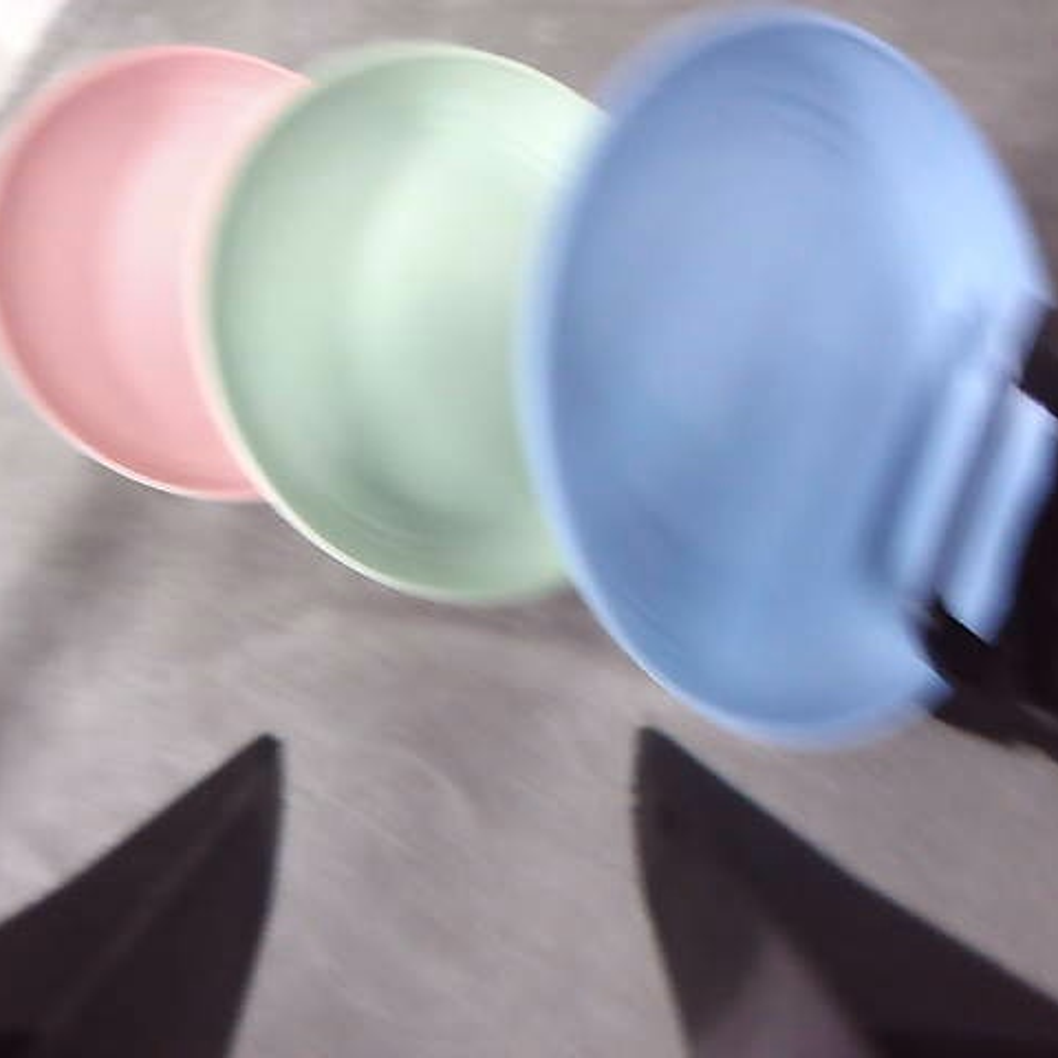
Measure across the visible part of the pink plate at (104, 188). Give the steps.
Actual size ≈ 18.0 cm
Opposite edges: (102, 462), (153, 48)
Size in pixels = √((153 - 102)² + (462 - 48)²) = 417 px
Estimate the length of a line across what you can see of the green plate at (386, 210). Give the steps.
Actual size ≈ 18.5 cm
Opposite edges: (374, 576), (414, 44)
Size in pixels = √((414 - 374)² + (576 - 44)²) = 534 px
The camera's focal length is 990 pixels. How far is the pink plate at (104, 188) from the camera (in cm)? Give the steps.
Depth = focal length × actual size / size in pixels = 990 × 18.0 / 417 = 42.7 cm
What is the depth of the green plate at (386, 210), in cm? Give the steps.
Depth = focal length × actual size / size in pixels = 990 × 18.5 / 534 = 34.3 cm
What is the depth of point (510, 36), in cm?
55.6
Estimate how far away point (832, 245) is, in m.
0.304
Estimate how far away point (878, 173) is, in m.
0.304
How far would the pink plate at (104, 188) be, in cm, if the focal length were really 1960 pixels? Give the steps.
Depth = focal length × actual size / size in pixels = 1960 × 18.0 / 417 = 84.6 cm
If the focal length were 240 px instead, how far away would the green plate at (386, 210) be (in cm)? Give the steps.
Depth = focal length × actual size / size in pixels = 240 × 18.5 / 534 = 8.3 cm
